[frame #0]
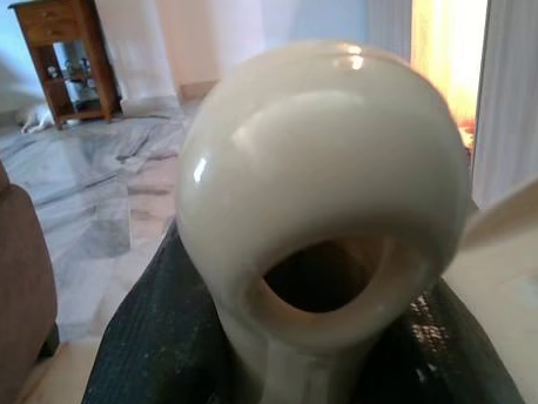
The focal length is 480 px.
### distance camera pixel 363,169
Seen from the camera, pixel 363,169 lies at a depth of 2.5 in.

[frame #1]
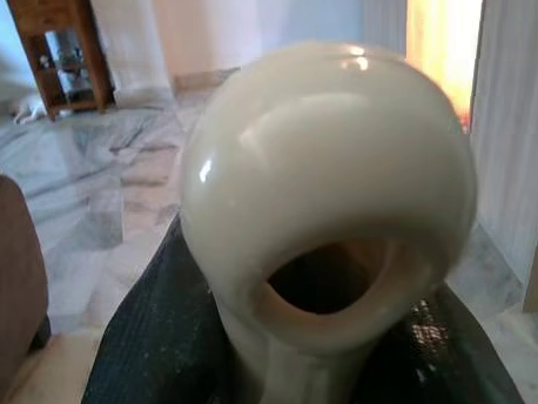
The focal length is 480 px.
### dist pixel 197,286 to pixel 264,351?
The straight-line distance between pixel 197,286 and pixel 264,351 is 0.5 in.

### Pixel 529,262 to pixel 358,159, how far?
The distance of pixel 529,262 from pixel 358,159 is about 44.6 in.

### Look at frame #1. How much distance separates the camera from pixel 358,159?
From where the picture was taken, pixel 358,159 is about 2.1 in away.

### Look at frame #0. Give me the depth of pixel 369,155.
The camera is separated from pixel 369,155 by 2.5 in.

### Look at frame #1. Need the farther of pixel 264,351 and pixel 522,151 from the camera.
Given pixel 264,351 and pixel 522,151, the farther one from the lens is pixel 522,151.

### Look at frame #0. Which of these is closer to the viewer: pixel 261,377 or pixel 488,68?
Of pixel 261,377 and pixel 488,68, the shallower in depth is pixel 261,377.

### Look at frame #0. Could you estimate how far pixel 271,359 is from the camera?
Pixel 271,359 is at a depth of 2.5 in.

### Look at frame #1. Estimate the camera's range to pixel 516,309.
In camera coordinates, pixel 516,309 has a depth of 43.4 in.

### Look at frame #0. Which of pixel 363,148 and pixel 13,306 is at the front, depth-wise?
Between pixel 363,148 and pixel 13,306, the one more in the foreground is pixel 363,148.

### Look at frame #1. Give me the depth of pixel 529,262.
The distance from the camera to pixel 529,262 is 41.0 in.

